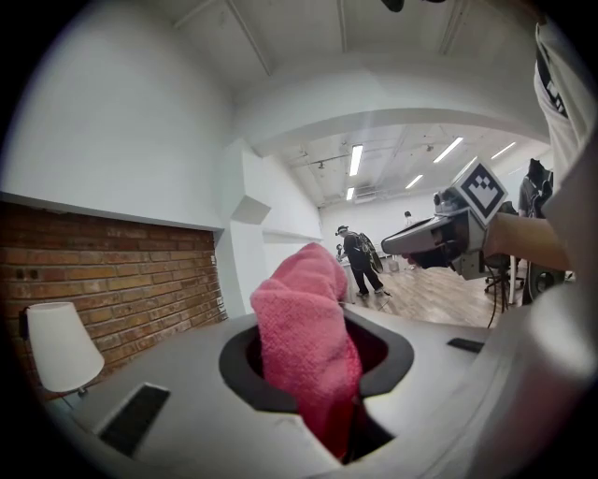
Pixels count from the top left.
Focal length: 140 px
Quick check: how far is the point at (296,236) from the point at (363,217)? In feet, please. Roughly is fine.
11
is the point at (372,205) behind the point at (321,157) depth-wise
yes
As seen in the photo, which lies farther from the camera: the point at (400,279) or the point at (306,108)?
point at (400,279)
From where this photo was taken, how far away is the point at (296,236)? In feet, please. Roughly is fine.
9
